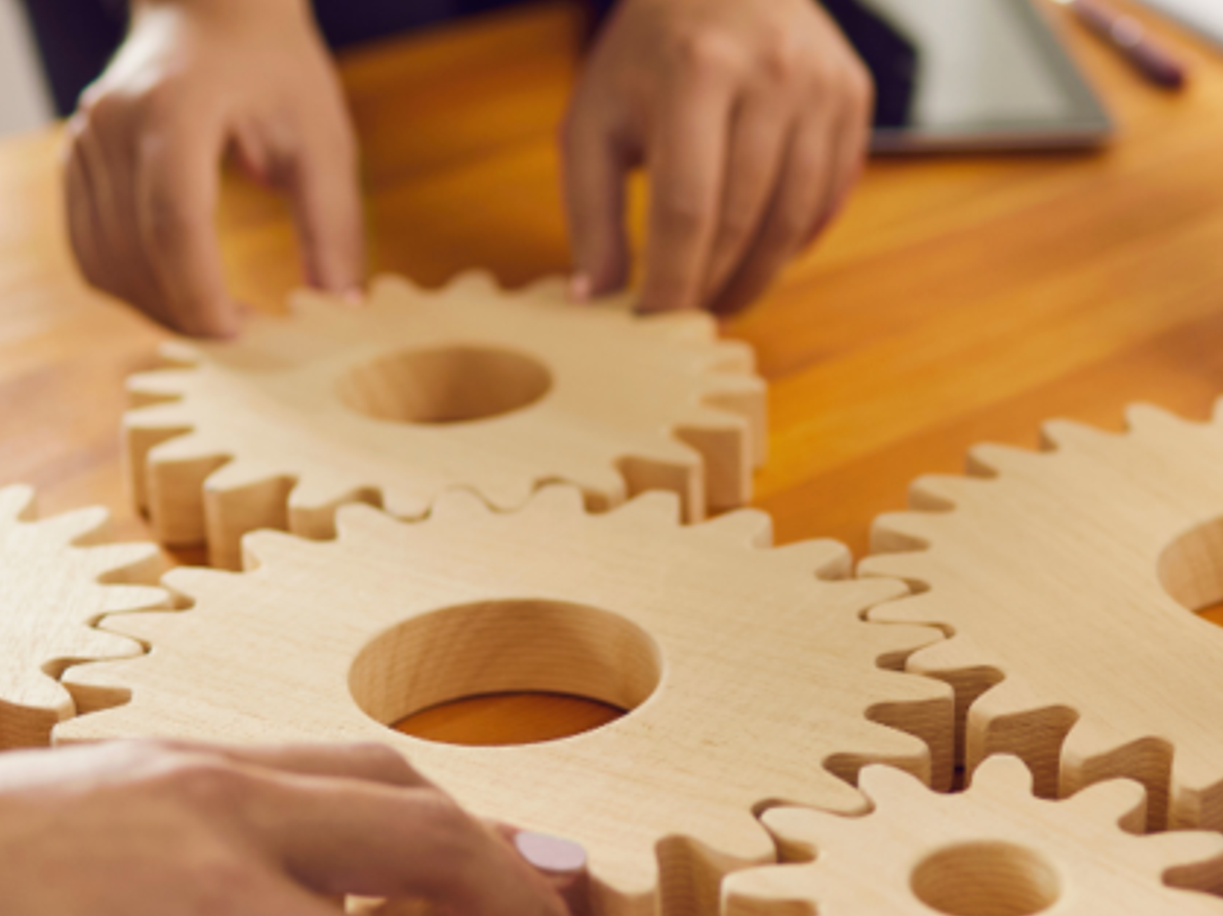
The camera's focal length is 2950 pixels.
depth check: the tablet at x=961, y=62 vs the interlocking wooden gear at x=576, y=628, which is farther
the tablet
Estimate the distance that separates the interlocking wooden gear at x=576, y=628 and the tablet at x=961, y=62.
39.5 centimetres
